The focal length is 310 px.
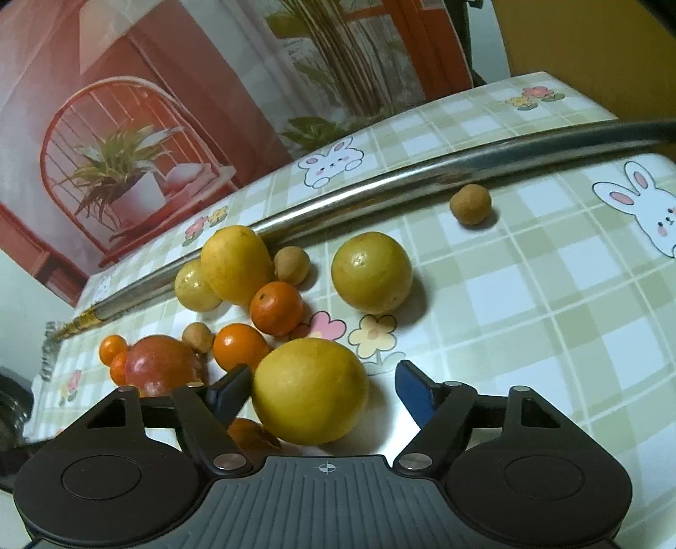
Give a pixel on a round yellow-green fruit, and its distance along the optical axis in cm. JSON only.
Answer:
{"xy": [372, 273], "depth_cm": 16.8}

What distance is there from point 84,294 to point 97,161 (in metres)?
0.293

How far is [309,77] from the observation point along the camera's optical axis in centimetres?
45.9

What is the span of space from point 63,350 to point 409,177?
64.3 cm

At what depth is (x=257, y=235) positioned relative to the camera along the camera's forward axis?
0.241 m

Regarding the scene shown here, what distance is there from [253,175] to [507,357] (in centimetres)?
59.2

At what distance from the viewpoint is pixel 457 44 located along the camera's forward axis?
402 mm

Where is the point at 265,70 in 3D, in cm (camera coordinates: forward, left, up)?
(44.1, 10.0, 38.8)

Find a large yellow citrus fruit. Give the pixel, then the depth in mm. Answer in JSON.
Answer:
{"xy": [309, 392], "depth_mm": 116}

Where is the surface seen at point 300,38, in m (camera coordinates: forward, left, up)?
(0.398, 0.039, 0.429)

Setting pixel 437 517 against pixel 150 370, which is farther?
pixel 150 370

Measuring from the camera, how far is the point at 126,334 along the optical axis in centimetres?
34.1

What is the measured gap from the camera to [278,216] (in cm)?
26.0

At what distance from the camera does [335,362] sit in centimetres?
12.4

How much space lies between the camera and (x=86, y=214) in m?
0.585

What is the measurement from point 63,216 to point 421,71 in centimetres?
85.6

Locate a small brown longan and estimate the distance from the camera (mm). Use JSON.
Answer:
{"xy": [470, 204], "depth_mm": 184}

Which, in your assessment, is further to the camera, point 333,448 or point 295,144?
point 295,144

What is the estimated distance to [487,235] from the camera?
188mm

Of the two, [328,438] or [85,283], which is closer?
[328,438]
